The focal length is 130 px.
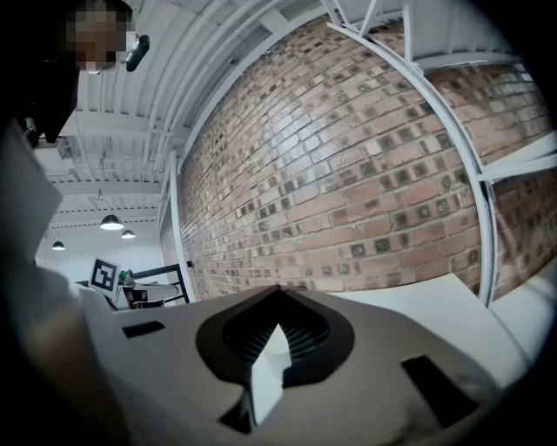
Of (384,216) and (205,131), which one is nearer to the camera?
(384,216)

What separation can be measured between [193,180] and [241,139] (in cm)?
91.2

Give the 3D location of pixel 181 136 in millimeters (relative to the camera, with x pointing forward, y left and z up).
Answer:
(1540, 1505, 1283)

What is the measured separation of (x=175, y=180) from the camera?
142.6 cm

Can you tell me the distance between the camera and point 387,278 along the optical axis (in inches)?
13.23

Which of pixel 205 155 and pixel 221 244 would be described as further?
pixel 205 155

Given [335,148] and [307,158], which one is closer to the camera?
[335,148]

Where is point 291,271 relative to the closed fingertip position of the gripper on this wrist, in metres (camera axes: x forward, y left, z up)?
(0.458, -0.063, -0.178)

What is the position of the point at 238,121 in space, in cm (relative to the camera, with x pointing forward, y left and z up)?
(75.6, 27.7, 67.2)

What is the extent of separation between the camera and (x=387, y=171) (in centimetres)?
32.6

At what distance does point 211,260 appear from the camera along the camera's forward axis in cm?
108.1

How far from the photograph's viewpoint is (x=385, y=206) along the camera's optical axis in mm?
341

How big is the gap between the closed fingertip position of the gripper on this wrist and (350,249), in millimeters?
399

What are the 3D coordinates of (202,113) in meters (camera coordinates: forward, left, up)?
(1.146, 0.893, 1.230)

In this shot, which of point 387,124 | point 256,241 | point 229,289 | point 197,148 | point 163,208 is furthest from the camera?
point 163,208

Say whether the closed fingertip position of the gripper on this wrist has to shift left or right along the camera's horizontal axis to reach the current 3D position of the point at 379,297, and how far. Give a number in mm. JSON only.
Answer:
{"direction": "right", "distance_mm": 314}

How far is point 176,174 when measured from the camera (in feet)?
4.774

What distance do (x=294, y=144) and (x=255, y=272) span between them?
2.257 ft

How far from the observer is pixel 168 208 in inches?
95.93

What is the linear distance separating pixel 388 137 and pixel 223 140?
1026mm

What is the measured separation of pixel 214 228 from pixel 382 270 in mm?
1078

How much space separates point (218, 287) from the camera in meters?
1.051

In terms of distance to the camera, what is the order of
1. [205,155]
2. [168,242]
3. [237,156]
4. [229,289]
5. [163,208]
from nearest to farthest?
[237,156]
[229,289]
[205,155]
[168,242]
[163,208]

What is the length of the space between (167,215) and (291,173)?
330.9 centimetres

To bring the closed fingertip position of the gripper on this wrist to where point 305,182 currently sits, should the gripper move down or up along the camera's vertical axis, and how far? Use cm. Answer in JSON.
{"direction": "up", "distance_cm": 20.1}

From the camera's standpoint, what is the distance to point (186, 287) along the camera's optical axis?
1.292m

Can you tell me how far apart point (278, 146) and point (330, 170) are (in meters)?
0.279
